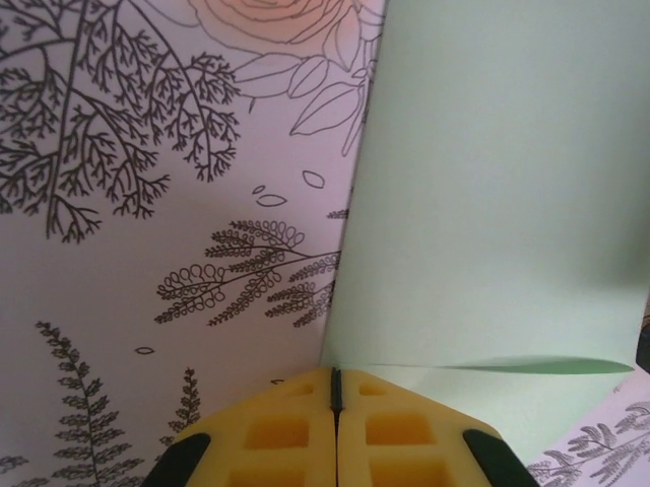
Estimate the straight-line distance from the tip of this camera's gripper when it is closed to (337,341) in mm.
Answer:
11

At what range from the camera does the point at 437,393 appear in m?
0.11

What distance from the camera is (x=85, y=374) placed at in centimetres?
7.6

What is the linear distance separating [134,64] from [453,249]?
0.262 feet

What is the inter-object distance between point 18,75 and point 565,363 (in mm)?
154

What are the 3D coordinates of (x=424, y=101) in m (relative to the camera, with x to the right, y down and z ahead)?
(0.022, -0.032, 0.090)

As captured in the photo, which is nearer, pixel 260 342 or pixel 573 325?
pixel 260 342

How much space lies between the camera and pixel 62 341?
0.239 ft

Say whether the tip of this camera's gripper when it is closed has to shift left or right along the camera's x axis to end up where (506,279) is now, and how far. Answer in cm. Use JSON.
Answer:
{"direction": "right", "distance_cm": 4.7}

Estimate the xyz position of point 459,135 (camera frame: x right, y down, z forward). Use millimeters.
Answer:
(31, -26, 95)

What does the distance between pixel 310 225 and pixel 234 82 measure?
0.03 meters

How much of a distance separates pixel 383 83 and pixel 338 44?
1.3cm

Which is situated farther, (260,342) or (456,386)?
(456,386)

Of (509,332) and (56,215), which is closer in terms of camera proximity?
(56,215)

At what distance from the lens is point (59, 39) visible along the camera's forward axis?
6.4 cm

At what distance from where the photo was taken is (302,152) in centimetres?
8.3

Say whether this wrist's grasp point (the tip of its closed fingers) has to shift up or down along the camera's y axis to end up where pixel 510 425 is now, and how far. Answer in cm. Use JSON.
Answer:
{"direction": "down", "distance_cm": 2.3}

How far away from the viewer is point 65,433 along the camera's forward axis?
0.08 m

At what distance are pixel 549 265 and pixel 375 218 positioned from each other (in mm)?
58

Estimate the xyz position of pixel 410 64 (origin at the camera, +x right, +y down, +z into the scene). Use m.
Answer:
(0.018, -0.040, 0.087)

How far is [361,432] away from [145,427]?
0.156 feet

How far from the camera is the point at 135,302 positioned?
76 millimetres

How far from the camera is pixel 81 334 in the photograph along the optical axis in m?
0.07

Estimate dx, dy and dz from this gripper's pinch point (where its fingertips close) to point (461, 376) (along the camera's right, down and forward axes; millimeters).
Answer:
(36, 3, 18)

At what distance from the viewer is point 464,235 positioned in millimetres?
101
